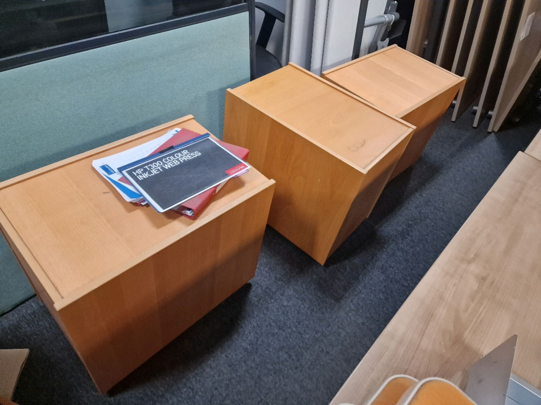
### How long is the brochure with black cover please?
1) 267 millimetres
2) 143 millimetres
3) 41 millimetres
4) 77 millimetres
1

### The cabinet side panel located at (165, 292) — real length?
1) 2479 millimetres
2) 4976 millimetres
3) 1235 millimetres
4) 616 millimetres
4

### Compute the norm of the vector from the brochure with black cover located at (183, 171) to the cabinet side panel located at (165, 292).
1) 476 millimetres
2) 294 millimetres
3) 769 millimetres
2

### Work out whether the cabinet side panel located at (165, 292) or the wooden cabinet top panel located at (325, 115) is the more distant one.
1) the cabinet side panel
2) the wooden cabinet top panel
2

